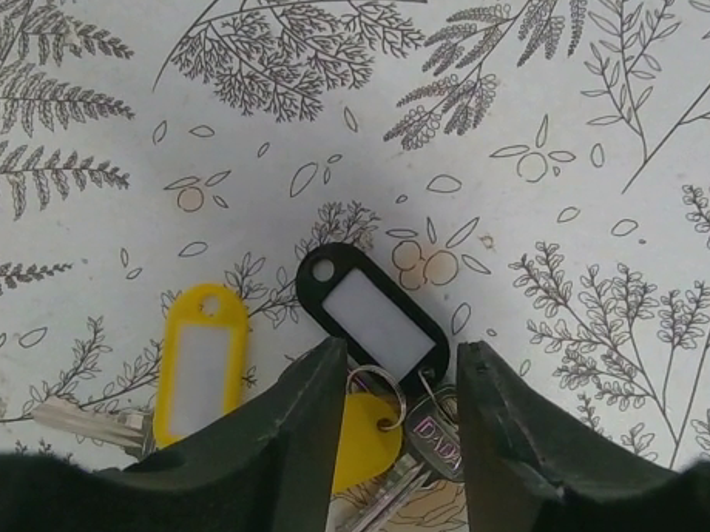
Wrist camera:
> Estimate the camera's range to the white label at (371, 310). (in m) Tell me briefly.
Estimated at 0.161 metres.
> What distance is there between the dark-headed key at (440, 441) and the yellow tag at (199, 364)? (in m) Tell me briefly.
It comes to 0.067 metres.
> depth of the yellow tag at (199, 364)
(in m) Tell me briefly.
0.165 metres or so.
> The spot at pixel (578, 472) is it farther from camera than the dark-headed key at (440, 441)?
no
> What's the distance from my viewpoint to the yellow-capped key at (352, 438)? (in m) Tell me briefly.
It's roughly 0.155 metres from the lens.
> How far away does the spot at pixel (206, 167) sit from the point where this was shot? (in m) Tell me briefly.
Approximately 0.172 metres.
